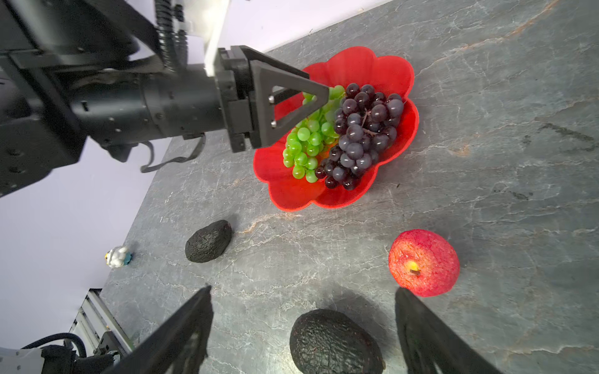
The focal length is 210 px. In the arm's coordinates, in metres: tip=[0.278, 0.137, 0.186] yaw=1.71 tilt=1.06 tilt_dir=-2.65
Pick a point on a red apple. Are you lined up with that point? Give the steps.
Red apple: pixel (423, 257)
Spot straight below the gripper: (384, 298)
Error right in the image ≈ 0.047 m
Error up in the image ≈ 0.029 m
Image right, in the arm's axes = (cos(yaw), sin(yaw)) = (cos(1.71), sin(1.71)) = (-0.139, 0.990)
Image up, in the arm's axes = (-sin(yaw), cos(yaw)) = (-0.990, -0.139)
Move = error right × image right + error up × image up = 0.047 × (-0.139, 0.990) + 0.029 × (-0.990, -0.139) = (-0.035, 0.042) m
Target = tip + move = (0.278, 0.137) + (-0.035, 0.042) = (0.243, 0.179) m
Distance to move = √((-0.035)² + 0.042²) = 0.055 m
Lined up (within 0.02 m)? 0.055 ≥ 0.02, so no
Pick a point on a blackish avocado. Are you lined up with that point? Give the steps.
Blackish avocado: pixel (331, 346)
Spot straight below the gripper: (384, 298)
Error right in the image ≈ -0.043 m
Error up in the image ≈ -0.035 m
Image right, in the arm's axes = (cos(yaw), sin(yaw)) = (cos(1.71), sin(1.71)) = (-0.139, 0.990)
Image up, in the arm's axes = (-sin(yaw), cos(yaw)) = (-0.990, -0.139)
Move = error right × image right + error up × image up = -0.043 × (-0.139, 0.990) + (-0.035) × (-0.990, -0.139) = (0.041, -0.038) m
Target = tip + move = (0.278, 0.137) + (0.041, -0.038) = (0.319, 0.099) m
Distance to move = √(0.041² + (-0.038)²) = 0.056 m
Lined up (within 0.02 m)? 0.056 ≥ 0.02, so no
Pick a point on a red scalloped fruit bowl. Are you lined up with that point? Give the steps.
Red scalloped fruit bowl: pixel (354, 66)
Spot straight below the gripper: (384, 298)
Error right in the image ≈ 0.018 m, after correcting for the viewing angle (in raw pixels, the point is left of the landing spot)
Error up in the image ≈ 0.302 m
Image right, in the arm's axes = (cos(yaw), sin(yaw)) = (cos(1.71), sin(1.71)) = (-0.139, 0.990)
Image up, in the arm's axes = (-sin(yaw), cos(yaw)) = (-0.990, -0.139)
Move = error right × image right + error up × image up = 0.018 × (-0.139, 0.990) + 0.302 × (-0.990, -0.139) = (-0.301, -0.024) m
Target = tip + move = (0.278, 0.137) + (-0.301, -0.024) = (-0.023, 0.113) m
Distance to move = √((-0.301)² + (-0.024)²) = 0.302 m
Lined up (within 0.02 m)? 0.302 ≥ 0.02, so no
